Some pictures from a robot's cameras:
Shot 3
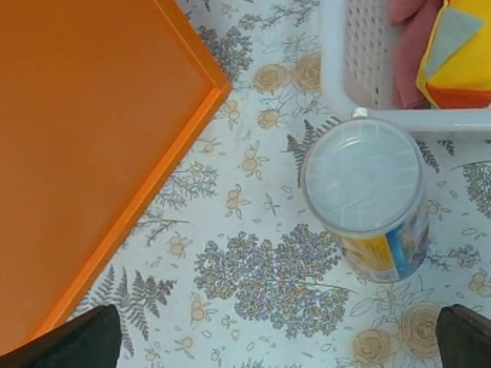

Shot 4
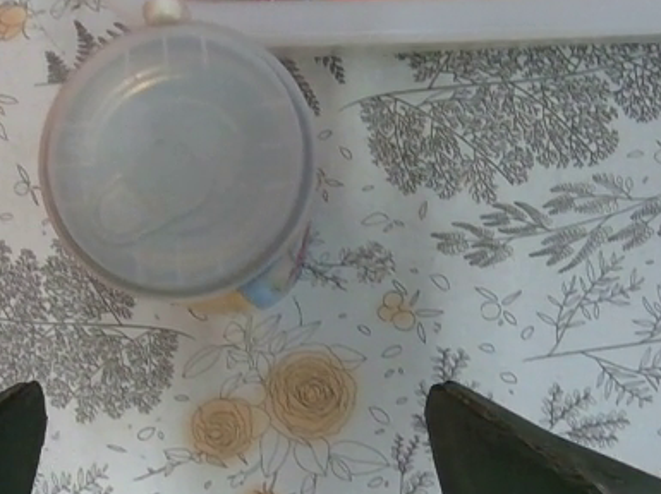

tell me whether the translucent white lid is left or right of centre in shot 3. right
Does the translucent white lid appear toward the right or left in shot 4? left
